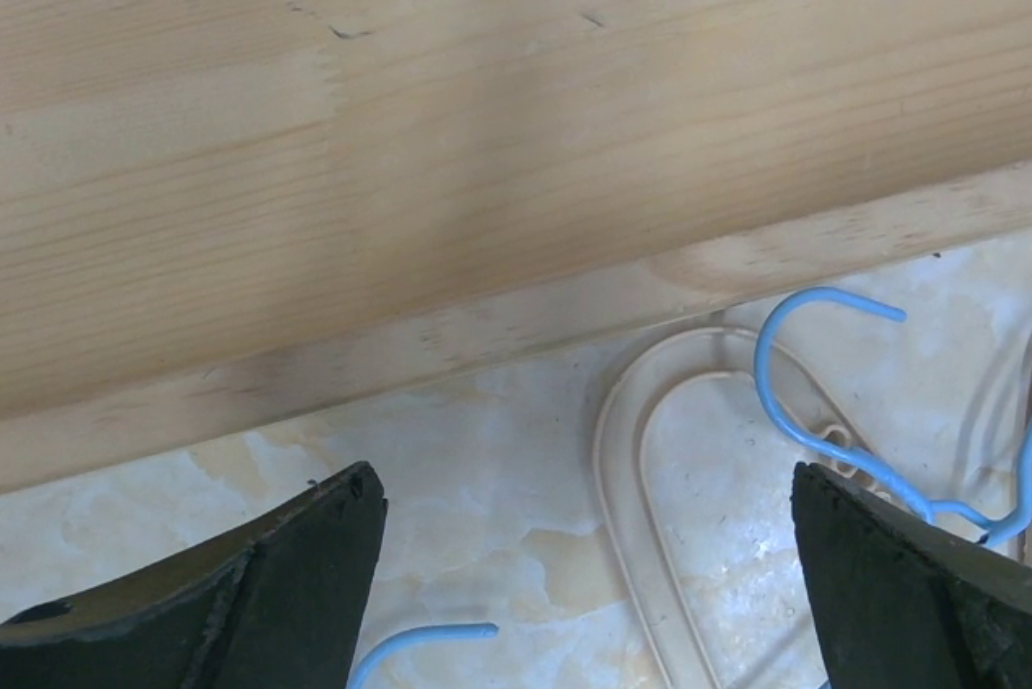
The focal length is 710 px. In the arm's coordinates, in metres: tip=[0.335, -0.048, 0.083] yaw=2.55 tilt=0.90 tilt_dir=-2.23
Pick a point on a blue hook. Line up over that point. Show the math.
Blue hook: at (765, 354)
Where the gripper would land: (566, 459)
Gap right in the picture ≈ 0.057 m
Gap up in the picture ≈ 0.031 m
Picture right, in the arm's axes = (cos(yaw), sin(yaw)) = (cos(2.55), sin(2.55)) = (-0.830, 0.558)
Picture up, in the arm's axes = (-sin(yaw), cos(yaw)) = (-0.558, -0.830)
Move = gap right × picture right + gap up × picture up = 0.057 × (-0.830, 0.558) + 0.031 × (-0.558, -0.830) = (-0.065, 0.006) m
New position = tip + move = (0.335, -0.048) + (-0.065, 0.006) = (0.270, -0.042) m
Length of the move = √((-0.065)² + 0.006²) = 0.065 m
Already lined up (within 0.02 m)? 0.065 ≥ 0.02, so no
